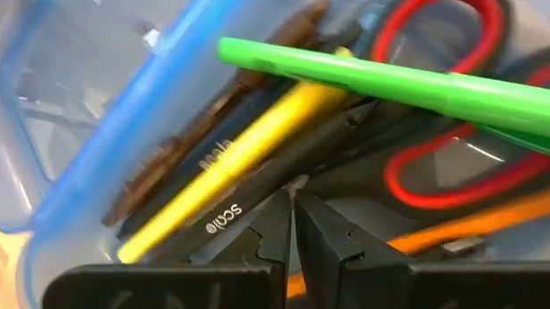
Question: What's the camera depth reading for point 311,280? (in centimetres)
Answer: approximately 8.5cm

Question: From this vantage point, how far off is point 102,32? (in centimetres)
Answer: approximately 15.7cm

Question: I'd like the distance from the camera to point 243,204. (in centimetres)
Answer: approximately 10.7cm

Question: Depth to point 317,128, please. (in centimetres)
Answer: approximately 10.0cm

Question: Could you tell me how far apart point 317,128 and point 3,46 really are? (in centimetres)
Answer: approximately 22.0cm

